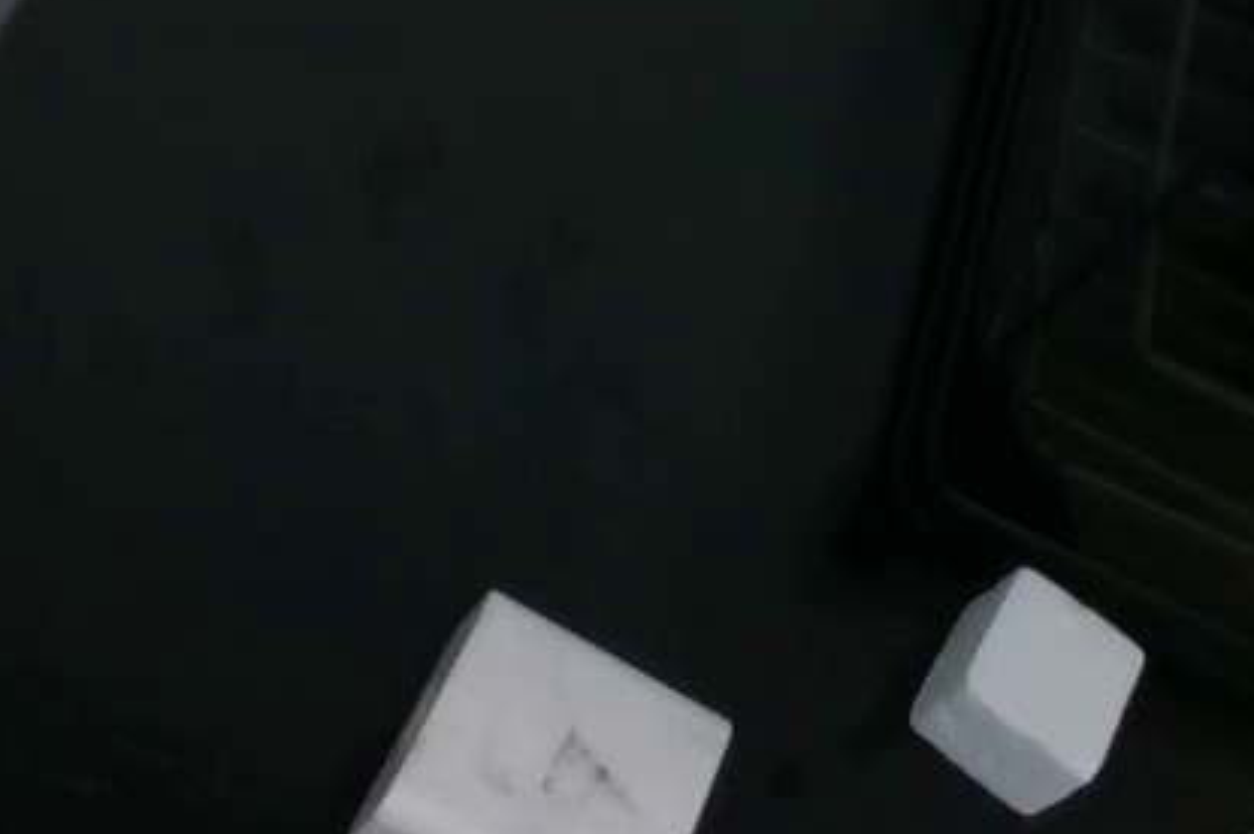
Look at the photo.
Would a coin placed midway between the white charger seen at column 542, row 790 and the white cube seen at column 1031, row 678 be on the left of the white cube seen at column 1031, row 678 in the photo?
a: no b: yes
b: yes
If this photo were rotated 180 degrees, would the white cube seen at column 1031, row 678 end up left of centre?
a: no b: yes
b: yes
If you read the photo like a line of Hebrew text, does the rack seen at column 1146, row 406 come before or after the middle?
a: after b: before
b: before
